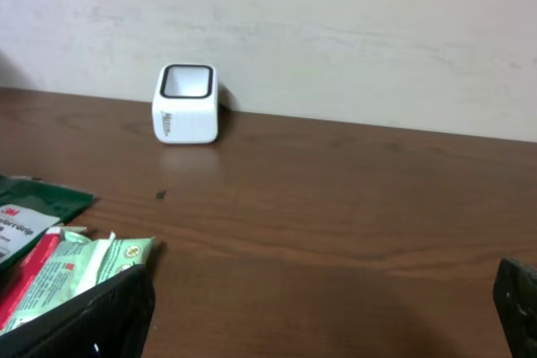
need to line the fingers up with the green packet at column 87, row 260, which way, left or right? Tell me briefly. I'd say left.
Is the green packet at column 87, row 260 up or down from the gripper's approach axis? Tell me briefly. Move down.
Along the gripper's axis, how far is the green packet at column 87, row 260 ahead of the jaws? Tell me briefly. 141 mm more.
